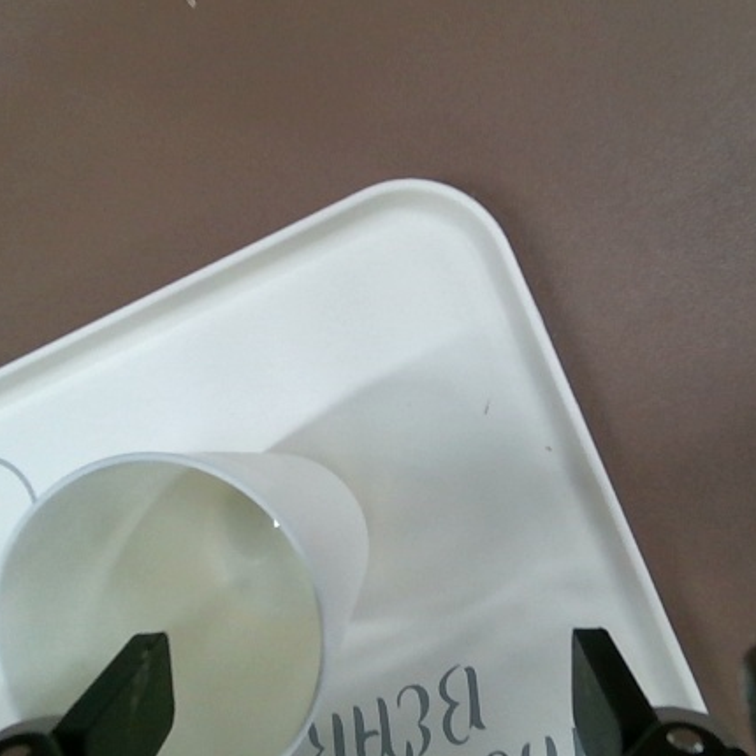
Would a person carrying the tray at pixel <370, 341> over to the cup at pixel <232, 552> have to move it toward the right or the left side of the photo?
left
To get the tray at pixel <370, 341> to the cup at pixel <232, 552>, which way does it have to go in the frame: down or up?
down
